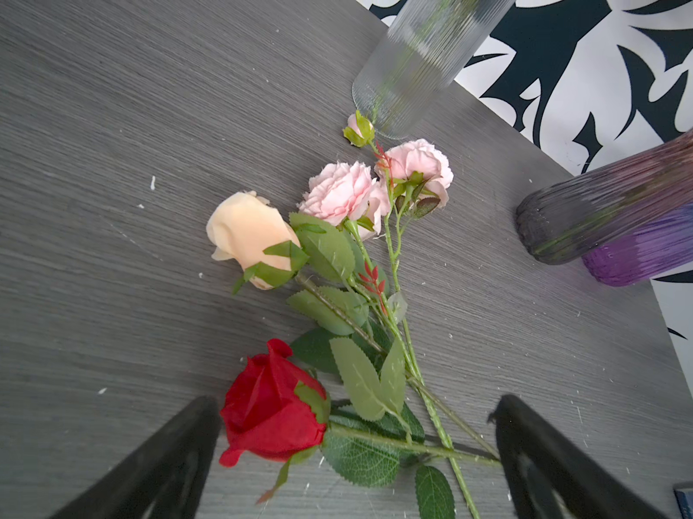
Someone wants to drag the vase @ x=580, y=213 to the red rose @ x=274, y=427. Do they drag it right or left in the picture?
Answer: Left.
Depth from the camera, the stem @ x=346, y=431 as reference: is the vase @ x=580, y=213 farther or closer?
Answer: Farther.
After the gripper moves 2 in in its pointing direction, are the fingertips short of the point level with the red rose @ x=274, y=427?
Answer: No.
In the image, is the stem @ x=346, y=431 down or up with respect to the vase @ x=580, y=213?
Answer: Down.
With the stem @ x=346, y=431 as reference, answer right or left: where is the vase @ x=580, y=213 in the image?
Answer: Right.
